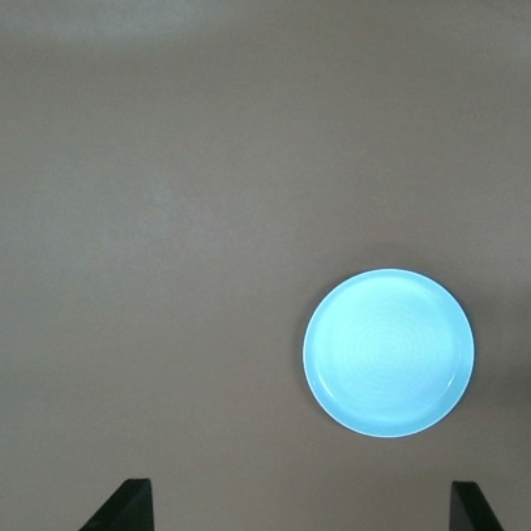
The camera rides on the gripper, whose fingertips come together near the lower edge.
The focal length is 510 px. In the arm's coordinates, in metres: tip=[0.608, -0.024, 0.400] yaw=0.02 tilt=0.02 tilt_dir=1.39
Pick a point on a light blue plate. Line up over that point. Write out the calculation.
Light blue plate: at (388, 346)
Going straight down, the gripper lands at: (323, 349)
Offset right in the picture ≈ 0.072 m
Offset up in the picture ≈ 0.003 m
Picture right, in the arm's axes = (cos(yaw), sin(yaw)) = (cos(0.02), sin(0.02)) = (1.000, 0.020)
Picture up, in the arm's axes = (-sin(yaw), cos(yaw)) = (-0.020, 1.000)
Move = offset right × picture right + offset up × picture up = 0.072 × (1.000, 0.020) + 0.003 × (-0.020, 1.000) = (0.072, 0.004) m
New position = tip + move = (0.608, -0.024) + (0.072, 0.004) = (0.680, -0.020) m
Distance to move = √(0.072² + 0.004²) = 0.072 m
Lined up already (within 0.02 m)? 0.072 ≥ 0.02, so no
